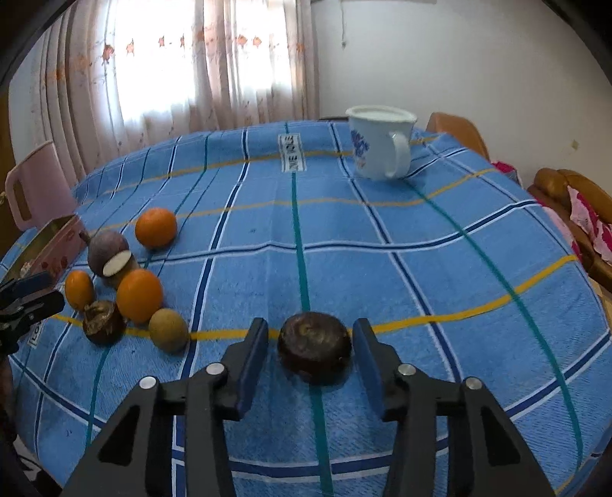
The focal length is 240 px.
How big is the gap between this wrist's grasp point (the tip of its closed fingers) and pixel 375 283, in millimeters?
61

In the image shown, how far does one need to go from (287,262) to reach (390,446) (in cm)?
14.2

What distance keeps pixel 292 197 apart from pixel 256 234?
81mm

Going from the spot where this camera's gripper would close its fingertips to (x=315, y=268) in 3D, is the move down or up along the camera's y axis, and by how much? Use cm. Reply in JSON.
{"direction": "up", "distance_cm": 3.3}

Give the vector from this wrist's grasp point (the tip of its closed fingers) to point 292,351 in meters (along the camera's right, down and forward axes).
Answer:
(-0.009, 0.005, -0.025)

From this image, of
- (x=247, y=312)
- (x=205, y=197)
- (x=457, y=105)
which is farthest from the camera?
(x=457, y=105)

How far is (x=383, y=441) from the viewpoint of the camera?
0.273ft

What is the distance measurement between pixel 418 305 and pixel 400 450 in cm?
11.7

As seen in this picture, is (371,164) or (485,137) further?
(485,137)

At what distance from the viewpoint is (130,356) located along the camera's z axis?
4.59 inches

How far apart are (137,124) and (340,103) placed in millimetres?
1970

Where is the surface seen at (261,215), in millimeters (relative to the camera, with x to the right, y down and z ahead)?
(-48, -49, 234)

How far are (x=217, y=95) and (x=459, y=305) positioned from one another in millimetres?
1630

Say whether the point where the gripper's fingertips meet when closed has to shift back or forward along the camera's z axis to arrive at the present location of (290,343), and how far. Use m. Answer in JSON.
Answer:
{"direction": "back", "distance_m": 0.024}

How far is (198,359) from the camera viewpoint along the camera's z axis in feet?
0.392

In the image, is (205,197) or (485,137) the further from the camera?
(485,137)

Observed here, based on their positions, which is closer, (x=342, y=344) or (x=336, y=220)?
(x=342, y=344)

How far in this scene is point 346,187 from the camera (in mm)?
286

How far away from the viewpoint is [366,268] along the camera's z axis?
0.572ft

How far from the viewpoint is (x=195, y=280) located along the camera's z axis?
0.557 feet

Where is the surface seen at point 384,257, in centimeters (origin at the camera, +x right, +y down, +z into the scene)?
(6.2, -0.4, 18.4)

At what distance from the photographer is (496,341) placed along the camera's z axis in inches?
4.37

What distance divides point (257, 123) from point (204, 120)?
1.714 feet

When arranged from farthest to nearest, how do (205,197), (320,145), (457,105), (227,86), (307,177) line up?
(457,105) → (227,86) → (320,145) → (307,177) → (205,197)

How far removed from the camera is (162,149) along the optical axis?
37.4cm

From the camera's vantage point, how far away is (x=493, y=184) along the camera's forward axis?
19.5 cm

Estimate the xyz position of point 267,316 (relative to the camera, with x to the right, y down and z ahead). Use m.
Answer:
(-0.025, 0.033, 0.140)
